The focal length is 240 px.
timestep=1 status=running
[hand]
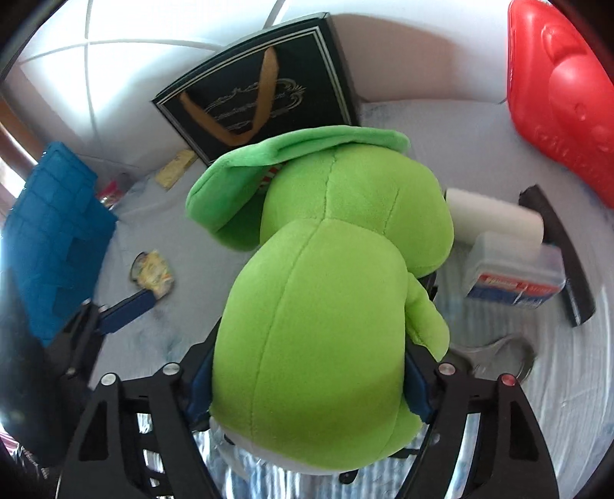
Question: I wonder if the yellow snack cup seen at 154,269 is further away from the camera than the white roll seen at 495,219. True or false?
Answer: true

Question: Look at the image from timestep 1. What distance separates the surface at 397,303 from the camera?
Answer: ~8.8 centimetres

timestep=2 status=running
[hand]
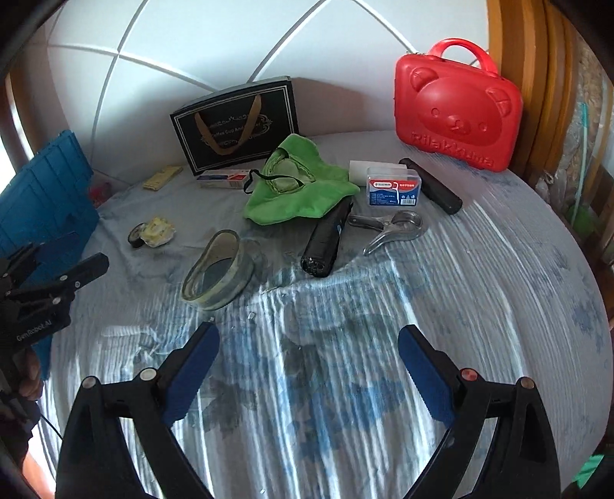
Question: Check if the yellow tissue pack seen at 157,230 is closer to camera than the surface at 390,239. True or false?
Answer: false

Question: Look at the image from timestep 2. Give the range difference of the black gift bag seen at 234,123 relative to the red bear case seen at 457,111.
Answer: ~10.0 centimetres

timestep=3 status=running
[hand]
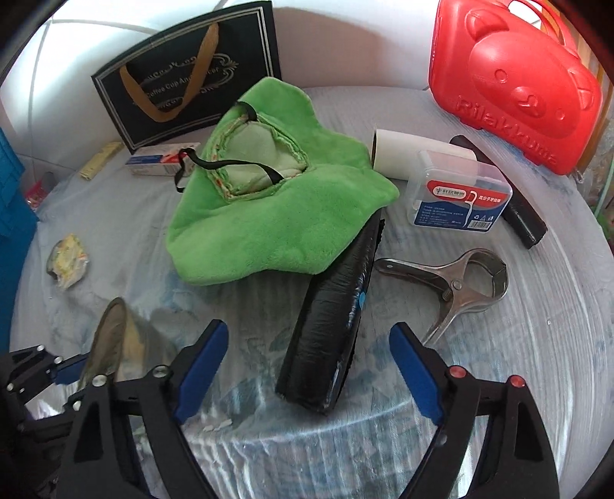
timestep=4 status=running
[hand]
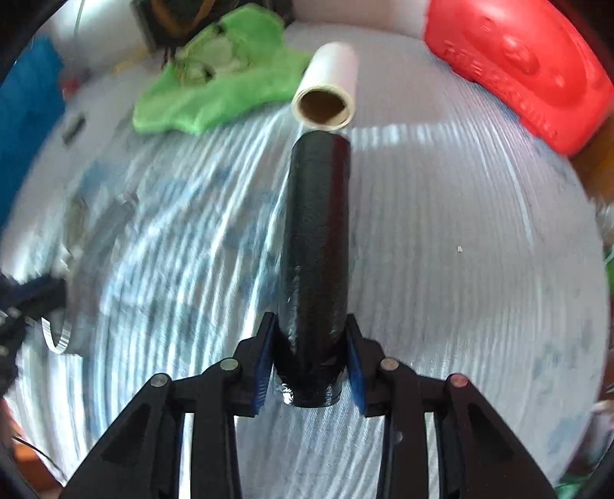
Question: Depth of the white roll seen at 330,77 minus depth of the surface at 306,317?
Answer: ~3.4 centimetres

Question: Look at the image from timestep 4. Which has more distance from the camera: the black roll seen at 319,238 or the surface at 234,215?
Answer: the surface at 234,215

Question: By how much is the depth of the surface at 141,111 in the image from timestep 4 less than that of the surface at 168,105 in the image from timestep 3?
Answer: 8.2 centimetres

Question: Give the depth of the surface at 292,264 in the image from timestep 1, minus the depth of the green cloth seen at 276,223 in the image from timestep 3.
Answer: -4.9 centimetres

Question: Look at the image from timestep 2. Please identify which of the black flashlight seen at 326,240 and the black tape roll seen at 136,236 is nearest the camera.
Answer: the black flashlight

